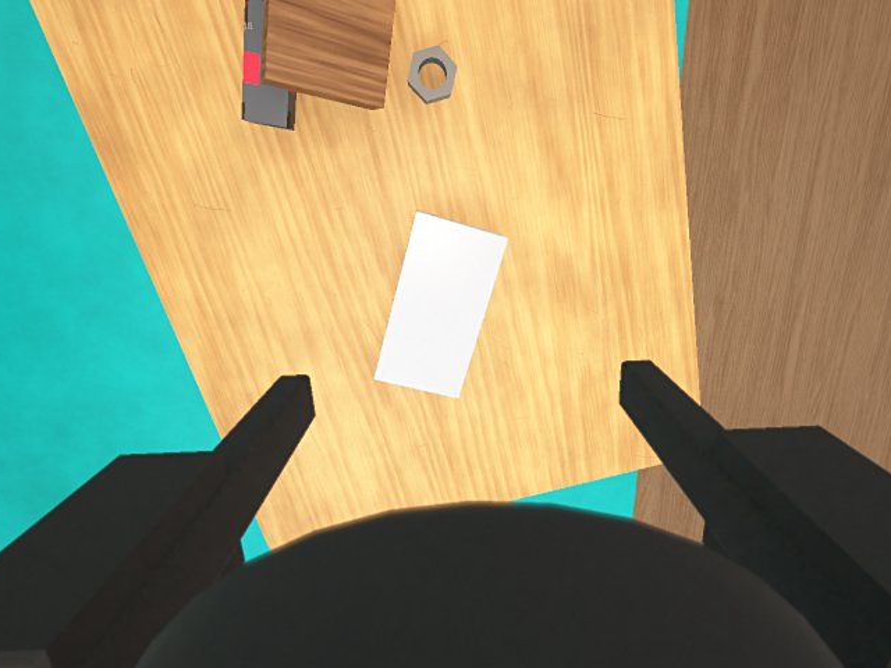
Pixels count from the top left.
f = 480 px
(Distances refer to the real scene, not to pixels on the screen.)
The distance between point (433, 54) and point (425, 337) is 0.206 m.
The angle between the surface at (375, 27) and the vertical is 68°.
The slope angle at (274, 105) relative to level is 0°.
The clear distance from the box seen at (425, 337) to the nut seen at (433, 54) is 0.077 m.
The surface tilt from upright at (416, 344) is 90°.
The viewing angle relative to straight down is 18°.
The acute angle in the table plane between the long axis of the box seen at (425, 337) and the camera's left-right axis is 74°.
